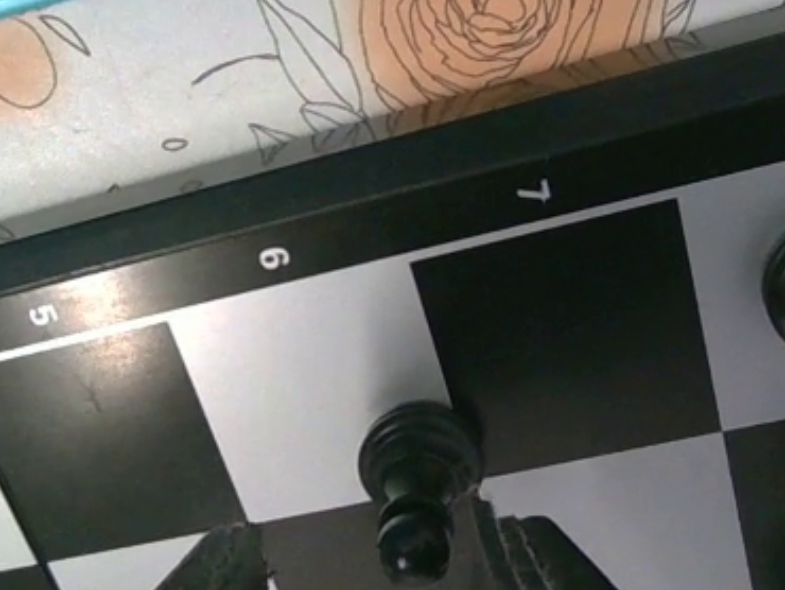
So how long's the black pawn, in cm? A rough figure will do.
2 centimetres
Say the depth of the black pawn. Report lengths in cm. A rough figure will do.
11 centimetres
